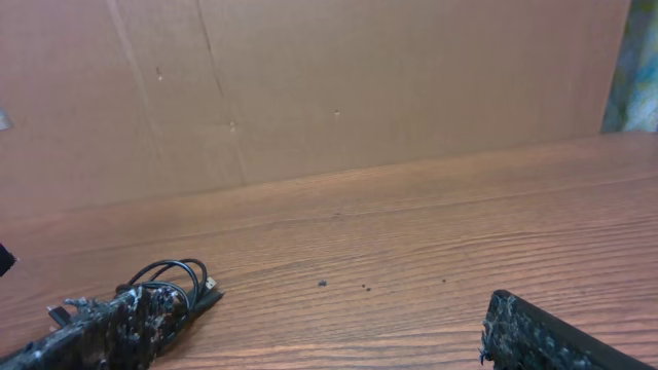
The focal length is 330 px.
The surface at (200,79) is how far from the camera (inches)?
22.6 in

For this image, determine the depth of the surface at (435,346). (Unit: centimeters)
27.9 cm

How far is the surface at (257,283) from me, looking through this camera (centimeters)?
38.7 cm

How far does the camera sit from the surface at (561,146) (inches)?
23.4 in

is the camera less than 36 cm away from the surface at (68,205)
no

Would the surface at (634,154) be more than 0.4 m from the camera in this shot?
yes

